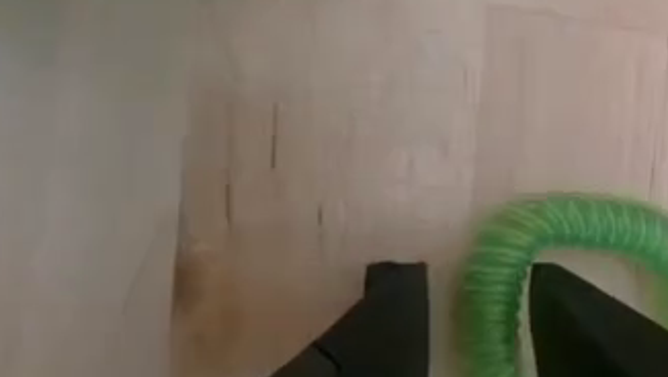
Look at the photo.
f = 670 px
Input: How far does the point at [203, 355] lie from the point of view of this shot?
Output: approximately 10.0 centimetres
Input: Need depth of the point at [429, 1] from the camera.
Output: approximately 10.3 centimetres
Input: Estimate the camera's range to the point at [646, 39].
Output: approximately 11.0 centimetres
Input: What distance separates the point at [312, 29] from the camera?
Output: approximately 10.0 centimetres
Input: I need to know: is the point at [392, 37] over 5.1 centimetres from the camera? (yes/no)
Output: yes
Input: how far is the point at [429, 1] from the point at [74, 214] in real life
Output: approximately 6.0 centimetres
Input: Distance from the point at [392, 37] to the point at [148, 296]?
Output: approximately 5.2 centimetres
